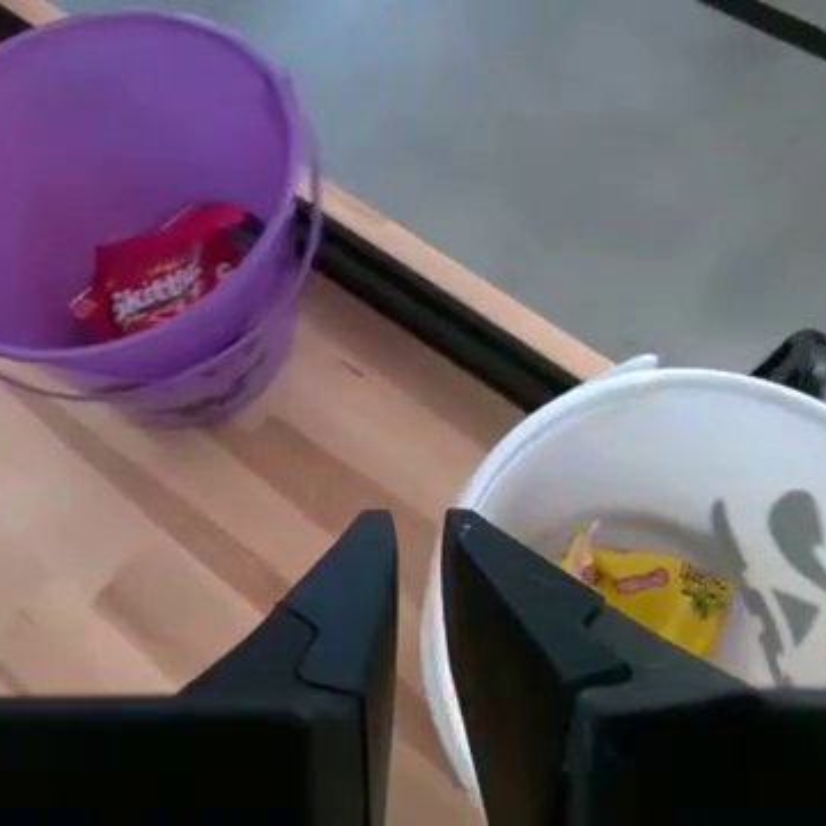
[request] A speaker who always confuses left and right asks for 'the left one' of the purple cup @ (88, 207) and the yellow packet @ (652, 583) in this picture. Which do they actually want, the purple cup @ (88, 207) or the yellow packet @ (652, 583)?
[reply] the yellow packet
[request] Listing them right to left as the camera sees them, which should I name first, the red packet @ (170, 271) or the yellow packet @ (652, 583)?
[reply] the yellow packet
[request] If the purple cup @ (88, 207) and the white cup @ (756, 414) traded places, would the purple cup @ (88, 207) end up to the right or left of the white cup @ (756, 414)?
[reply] right
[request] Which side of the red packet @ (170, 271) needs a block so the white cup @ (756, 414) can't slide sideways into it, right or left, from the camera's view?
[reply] right
